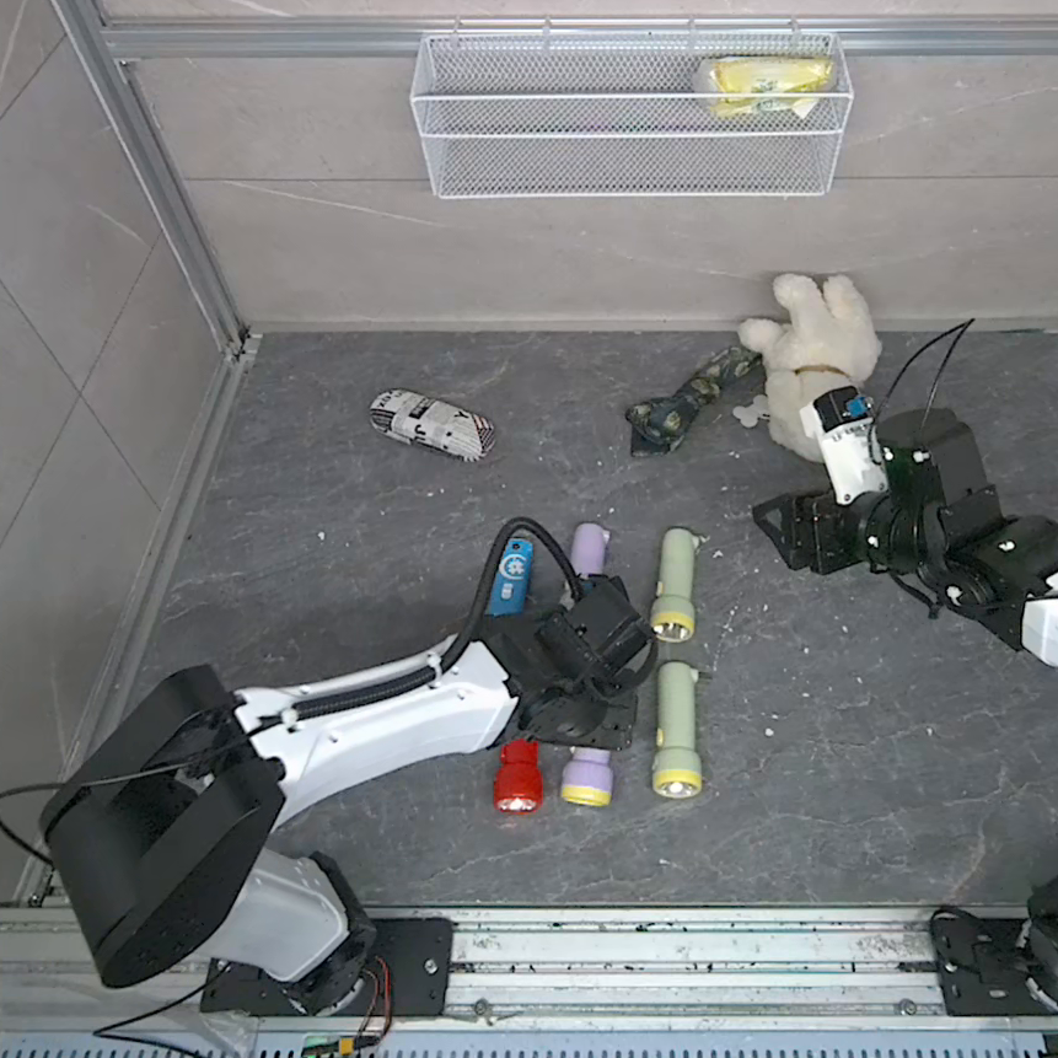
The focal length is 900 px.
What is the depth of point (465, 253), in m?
1.173
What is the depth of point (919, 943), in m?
0.768
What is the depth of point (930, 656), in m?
0.932
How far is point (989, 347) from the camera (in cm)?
122.0
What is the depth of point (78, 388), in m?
0.932
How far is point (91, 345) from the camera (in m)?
0.959
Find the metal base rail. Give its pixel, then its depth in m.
(548, 1003), 0.744 m
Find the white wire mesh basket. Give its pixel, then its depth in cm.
(693, 117), 91.3 cm
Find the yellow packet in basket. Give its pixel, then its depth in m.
(750, 84), 0.863 m
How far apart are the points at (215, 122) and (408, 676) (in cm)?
75.9
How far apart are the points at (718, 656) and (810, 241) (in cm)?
54.7
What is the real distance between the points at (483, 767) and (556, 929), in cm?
15.4
